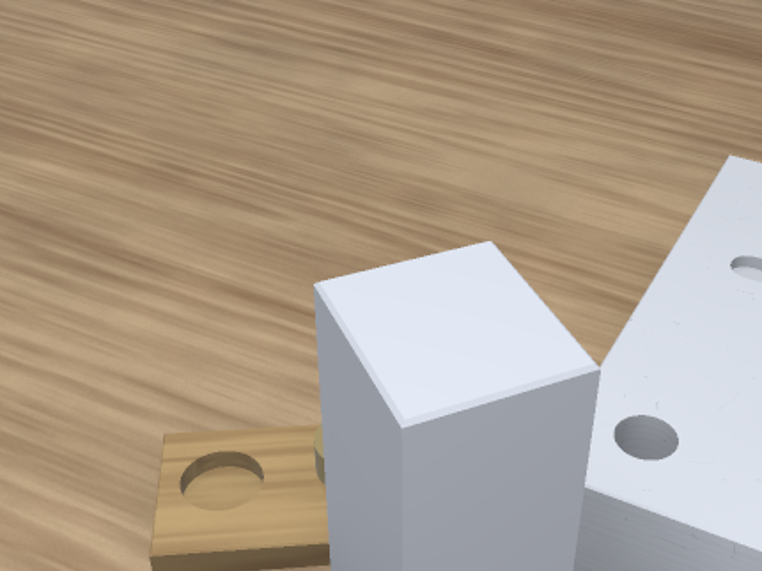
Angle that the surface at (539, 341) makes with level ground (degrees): 0
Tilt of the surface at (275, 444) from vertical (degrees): 90
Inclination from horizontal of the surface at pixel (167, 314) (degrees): 0
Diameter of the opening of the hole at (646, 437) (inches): 0.6
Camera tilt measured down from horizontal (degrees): 36
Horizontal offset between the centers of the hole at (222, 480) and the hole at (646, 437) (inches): 3.9
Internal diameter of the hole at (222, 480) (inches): 0.8
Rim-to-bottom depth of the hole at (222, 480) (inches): 0.2
